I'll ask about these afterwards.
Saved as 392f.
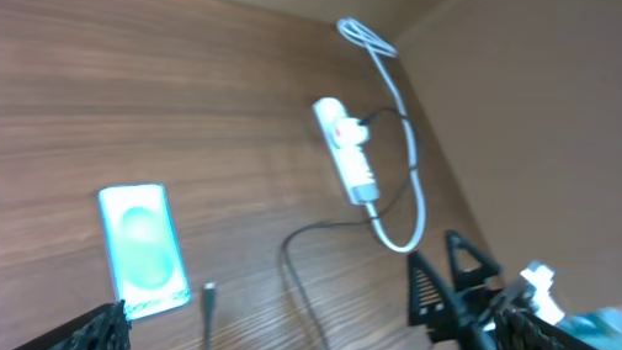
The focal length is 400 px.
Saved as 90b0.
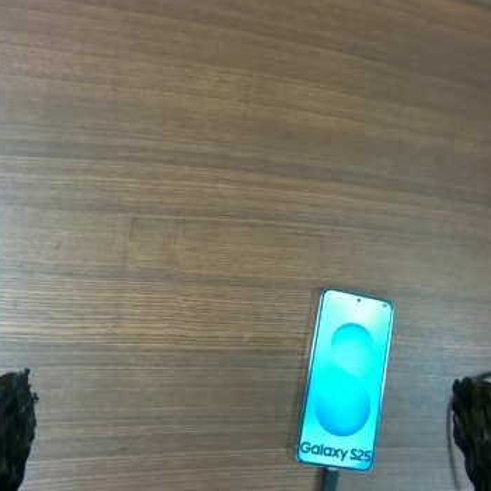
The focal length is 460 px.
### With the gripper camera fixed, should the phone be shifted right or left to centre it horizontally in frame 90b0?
left

